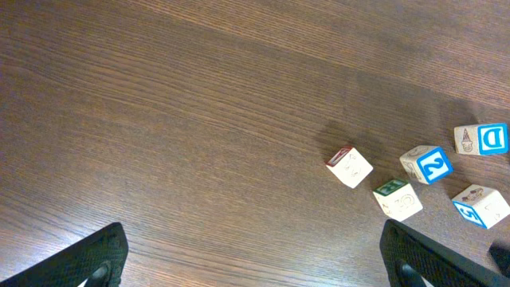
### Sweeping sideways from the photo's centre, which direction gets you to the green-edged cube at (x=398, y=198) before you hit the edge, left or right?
Right.

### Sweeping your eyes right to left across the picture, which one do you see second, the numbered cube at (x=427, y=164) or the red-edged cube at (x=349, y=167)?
The red-edged cube.

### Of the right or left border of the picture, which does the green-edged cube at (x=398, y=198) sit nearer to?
Right.

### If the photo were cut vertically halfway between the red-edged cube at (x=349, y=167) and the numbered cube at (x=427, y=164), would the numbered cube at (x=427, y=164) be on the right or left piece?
Right.

